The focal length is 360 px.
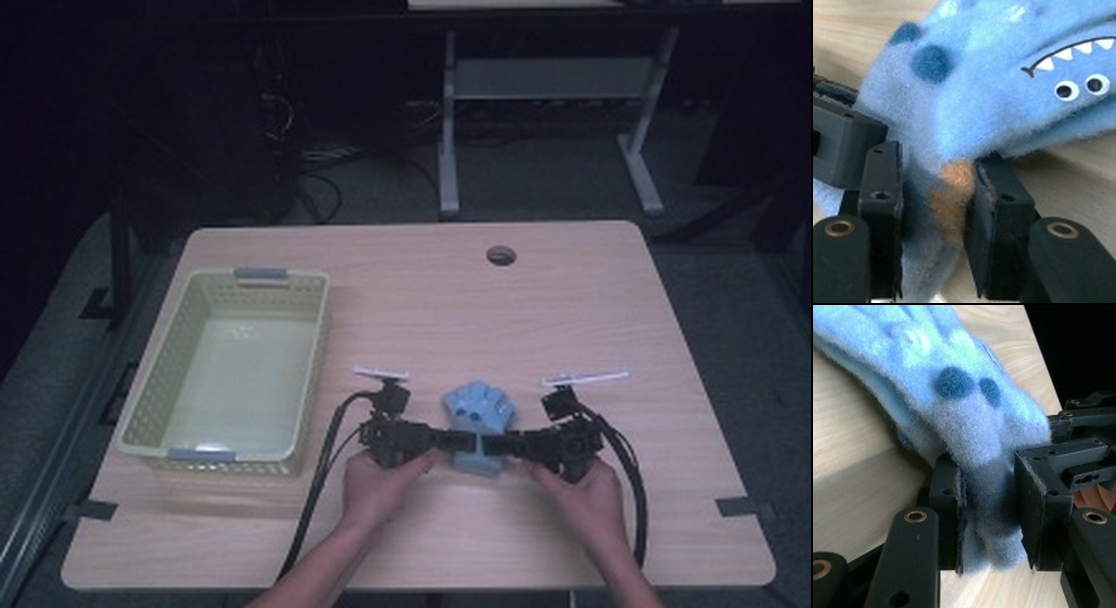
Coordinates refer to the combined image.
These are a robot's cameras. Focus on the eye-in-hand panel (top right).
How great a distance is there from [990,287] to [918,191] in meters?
0.028

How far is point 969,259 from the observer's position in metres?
0.087

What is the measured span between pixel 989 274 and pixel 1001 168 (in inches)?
0.93

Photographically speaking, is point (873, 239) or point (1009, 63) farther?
point (1009, 63)

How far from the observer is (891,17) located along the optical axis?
0.188 meters

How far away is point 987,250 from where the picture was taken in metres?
0.075

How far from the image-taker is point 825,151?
0.348 ft

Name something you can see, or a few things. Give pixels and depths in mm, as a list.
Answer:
- glove [1040, 70]: 87 mm

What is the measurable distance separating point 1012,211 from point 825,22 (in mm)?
199

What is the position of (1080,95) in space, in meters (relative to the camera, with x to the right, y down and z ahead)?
(0.024, -0.012, 0.084)

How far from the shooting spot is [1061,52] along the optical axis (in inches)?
3.43

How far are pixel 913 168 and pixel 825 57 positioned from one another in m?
0.147

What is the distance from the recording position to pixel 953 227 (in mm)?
88

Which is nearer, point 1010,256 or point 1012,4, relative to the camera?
point 1010,256

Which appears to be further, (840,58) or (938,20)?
(840,58)

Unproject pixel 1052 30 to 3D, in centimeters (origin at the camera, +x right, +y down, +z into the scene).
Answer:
(2.0, -2.9, 9.2)

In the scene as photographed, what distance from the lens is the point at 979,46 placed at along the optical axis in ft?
0.311

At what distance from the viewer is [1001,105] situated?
0.086m
